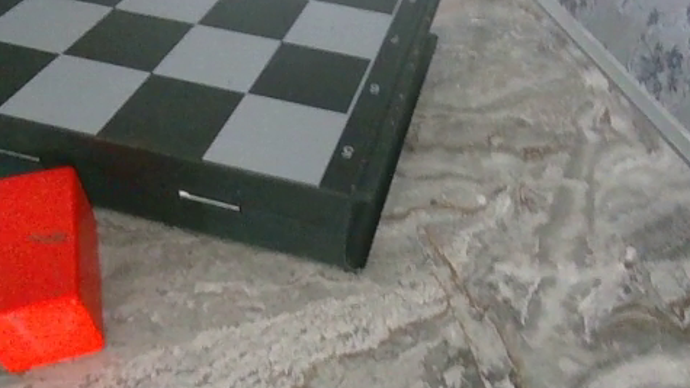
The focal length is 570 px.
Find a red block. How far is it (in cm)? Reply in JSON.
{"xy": [37, 266], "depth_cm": 17.0}
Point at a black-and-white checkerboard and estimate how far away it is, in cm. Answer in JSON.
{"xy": [169, 37], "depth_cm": 24.0}
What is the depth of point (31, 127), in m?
0.197
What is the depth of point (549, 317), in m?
0.206
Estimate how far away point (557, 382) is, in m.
0.189
